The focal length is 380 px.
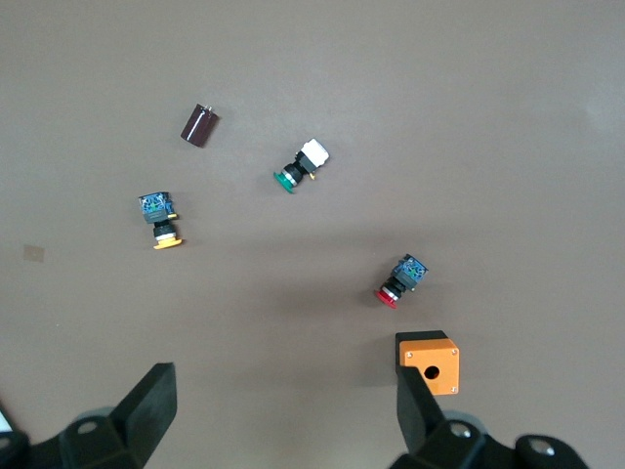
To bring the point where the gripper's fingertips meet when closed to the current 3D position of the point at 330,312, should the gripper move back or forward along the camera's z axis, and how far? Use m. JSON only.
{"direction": "forward", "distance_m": 0.420}

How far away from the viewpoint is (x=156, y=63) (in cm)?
52.0

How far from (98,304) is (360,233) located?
41.7 cm

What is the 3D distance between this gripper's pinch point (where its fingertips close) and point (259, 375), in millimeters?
472

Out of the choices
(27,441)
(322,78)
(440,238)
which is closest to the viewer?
(27,441)

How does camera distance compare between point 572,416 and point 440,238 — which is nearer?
point 440,238

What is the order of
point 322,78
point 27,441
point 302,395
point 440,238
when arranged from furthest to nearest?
point 302,395
point 440,238
point 322,78
point 27,441

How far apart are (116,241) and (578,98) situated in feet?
2.311

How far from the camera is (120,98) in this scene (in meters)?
0.528

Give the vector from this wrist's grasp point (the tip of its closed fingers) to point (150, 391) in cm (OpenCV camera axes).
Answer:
(-4.5, -0.7, -3.6)

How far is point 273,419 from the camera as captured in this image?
61.3 centimetres

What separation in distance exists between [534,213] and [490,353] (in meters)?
0.228

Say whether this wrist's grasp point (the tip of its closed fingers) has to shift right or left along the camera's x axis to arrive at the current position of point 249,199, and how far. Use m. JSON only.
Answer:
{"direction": "left", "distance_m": 0.085}

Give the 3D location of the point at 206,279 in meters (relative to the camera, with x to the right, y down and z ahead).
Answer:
(-0.165, 0.067, 0.573)

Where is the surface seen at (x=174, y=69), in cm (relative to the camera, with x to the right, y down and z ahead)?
(-19.6, -23.1, 52.2)

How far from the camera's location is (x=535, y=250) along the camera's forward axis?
0.570 meters

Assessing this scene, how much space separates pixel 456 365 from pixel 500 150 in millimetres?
316

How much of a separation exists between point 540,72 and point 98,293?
726mm

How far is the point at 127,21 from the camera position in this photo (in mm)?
511

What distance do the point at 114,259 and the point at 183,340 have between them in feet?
0.530

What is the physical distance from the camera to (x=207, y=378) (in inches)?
23.63

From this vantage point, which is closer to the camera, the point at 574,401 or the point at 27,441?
the point at 27,441

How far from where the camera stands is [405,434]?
0.447 feet

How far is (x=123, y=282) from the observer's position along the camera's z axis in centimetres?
57.3

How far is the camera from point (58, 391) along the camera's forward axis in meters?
0.602

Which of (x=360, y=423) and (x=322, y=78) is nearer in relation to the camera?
(x=322, y=78)

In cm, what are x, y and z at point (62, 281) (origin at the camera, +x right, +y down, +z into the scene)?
(-38.5, 7.0, 57.2)
